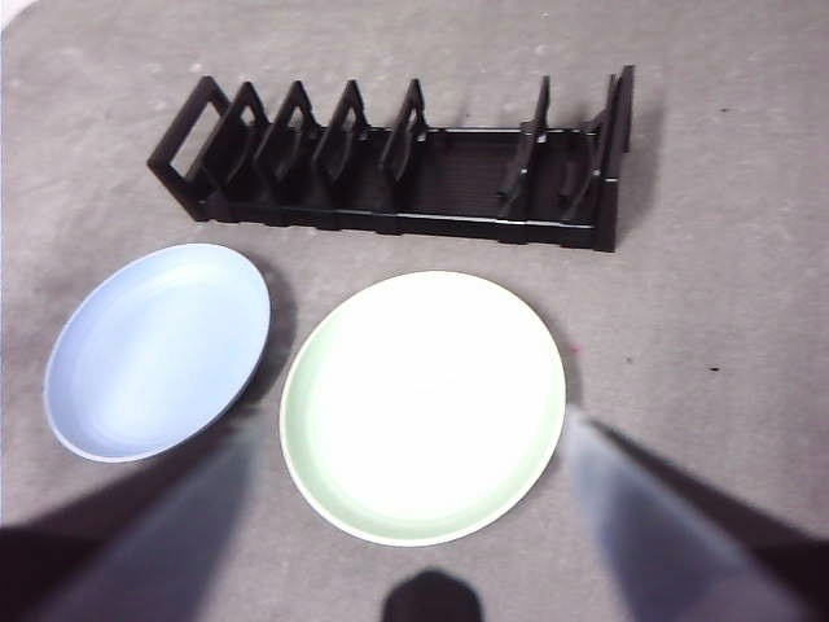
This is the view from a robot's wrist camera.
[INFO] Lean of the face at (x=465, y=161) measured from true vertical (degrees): 88
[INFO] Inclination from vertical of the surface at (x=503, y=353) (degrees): 89
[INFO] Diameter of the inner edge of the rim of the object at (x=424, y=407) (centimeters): 19
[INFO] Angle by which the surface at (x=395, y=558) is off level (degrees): 0
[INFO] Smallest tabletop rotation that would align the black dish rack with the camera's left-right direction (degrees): 16
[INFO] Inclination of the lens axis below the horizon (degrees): 56
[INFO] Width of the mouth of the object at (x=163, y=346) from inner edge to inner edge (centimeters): 18
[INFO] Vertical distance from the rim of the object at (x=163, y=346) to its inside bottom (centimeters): 2
